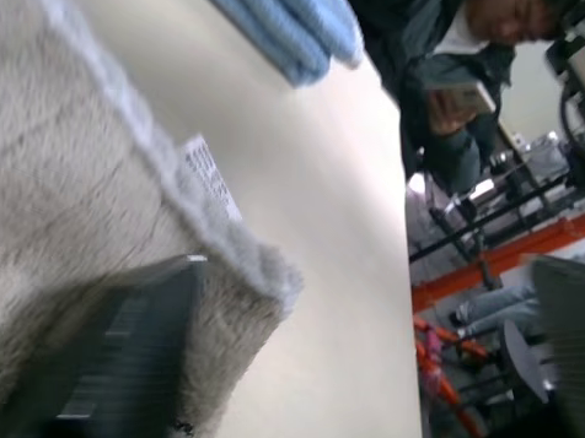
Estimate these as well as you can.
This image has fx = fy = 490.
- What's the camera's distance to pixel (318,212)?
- Estimated at 0.256 meters.
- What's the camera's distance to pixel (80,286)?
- Estimated at 0.088 meters.
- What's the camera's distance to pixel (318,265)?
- Estimated at 0.224 meters.
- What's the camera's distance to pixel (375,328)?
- Estimated at 0.239 meters.
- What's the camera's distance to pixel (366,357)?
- Estimated at 0.216 meters.
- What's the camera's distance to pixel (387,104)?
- Estimated at 0.629 meters.
